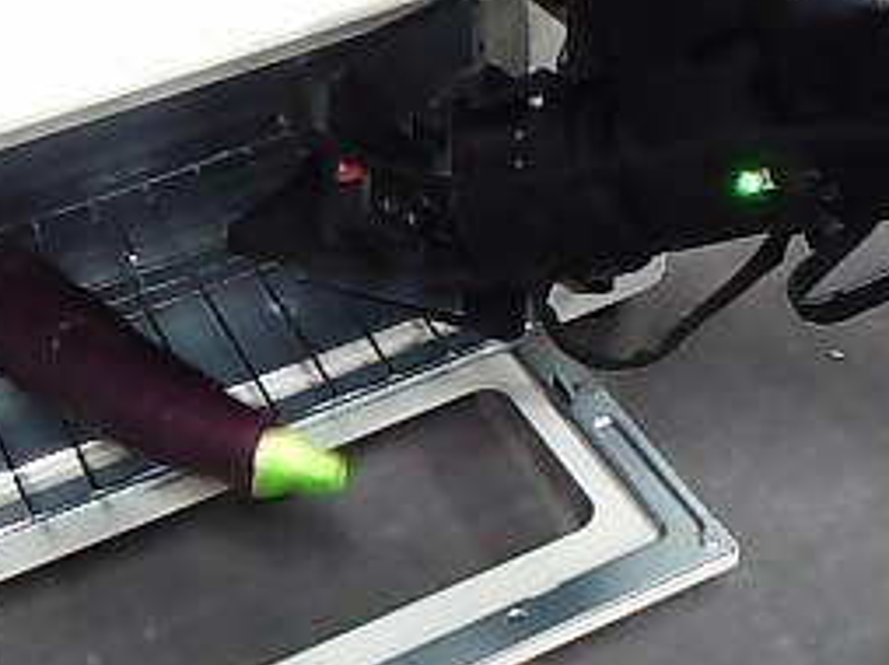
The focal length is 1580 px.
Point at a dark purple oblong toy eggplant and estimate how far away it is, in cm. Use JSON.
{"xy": [54, 337], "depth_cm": 57.8}
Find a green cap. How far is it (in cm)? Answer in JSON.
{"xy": [288, 460], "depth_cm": 55.7}
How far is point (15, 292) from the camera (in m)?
0.59
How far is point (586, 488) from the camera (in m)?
0.59
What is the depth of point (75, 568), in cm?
63.5
